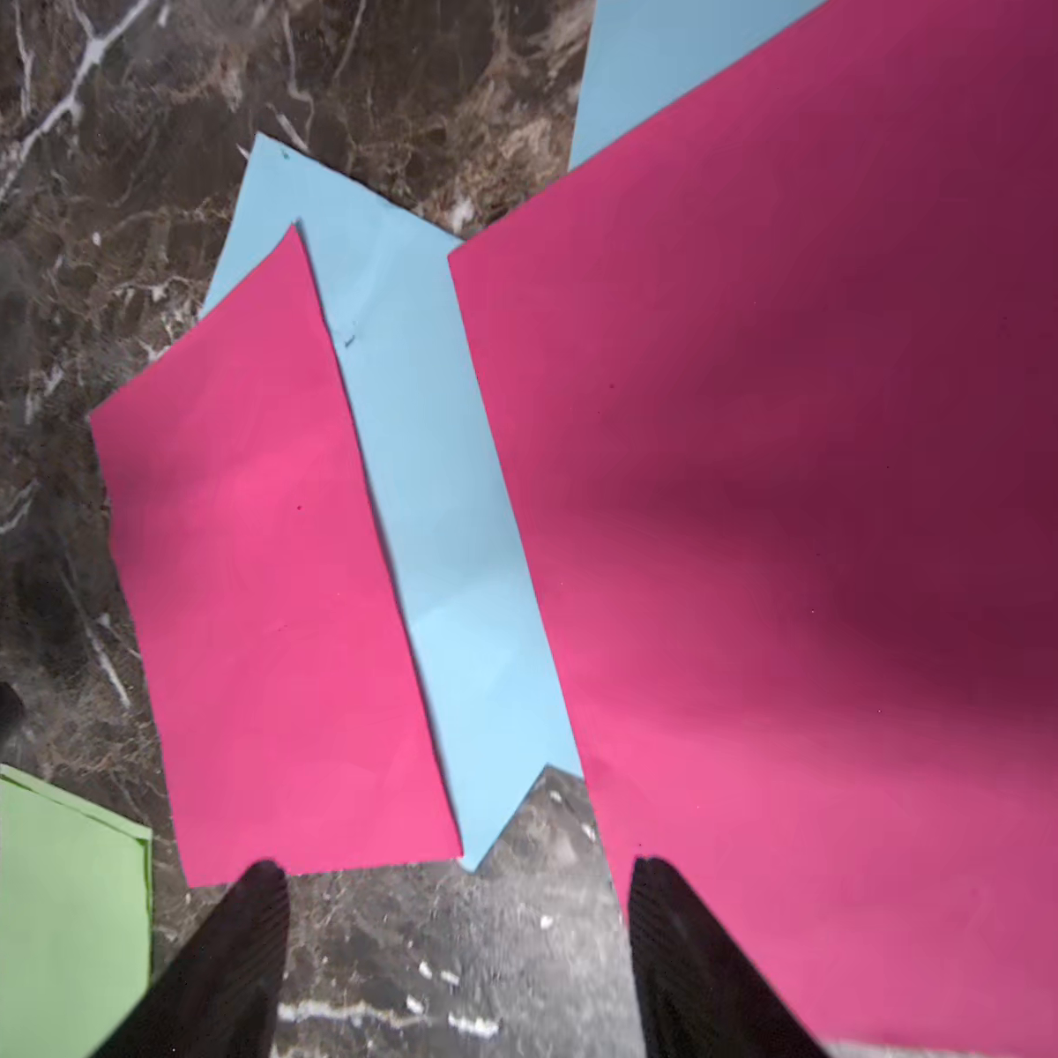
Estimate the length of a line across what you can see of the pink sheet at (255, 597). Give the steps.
Physical size ≈ 20.6 cm
Edge pixels: (188, 333), (325, 870)
Apparent size = √((325 − 188)² + (870 − 333)²) = 554 px
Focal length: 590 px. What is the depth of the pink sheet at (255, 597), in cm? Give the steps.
Depth = focal length × physical size / apparent size = 590 × 20.6 / 554 = 21.9 cm
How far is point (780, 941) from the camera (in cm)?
13.8
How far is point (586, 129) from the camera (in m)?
0.16
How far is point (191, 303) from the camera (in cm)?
25.0
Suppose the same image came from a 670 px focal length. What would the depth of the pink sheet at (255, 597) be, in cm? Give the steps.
Depth = focal length × physical size / apparent size = 670 × 20.6 / 554 = 24.9 cm
